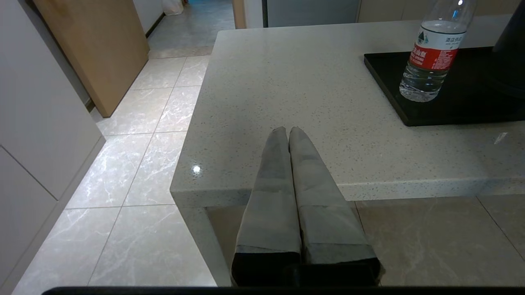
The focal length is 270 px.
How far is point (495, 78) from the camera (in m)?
0.497
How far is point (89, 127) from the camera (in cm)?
165.0
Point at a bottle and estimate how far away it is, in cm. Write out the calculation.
Location: (447, 19)
Edges: (416, 38), (455, 55)
Size in the image = √((455 − 416)² + (55 − 38)²) = 43 px
Physical size ≈ 6.5 cm
Depth = focal length × physical size ÷ size in the image = 270 × 6.5 ÷ 43 = 40.8 cm
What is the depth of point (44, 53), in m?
1.336
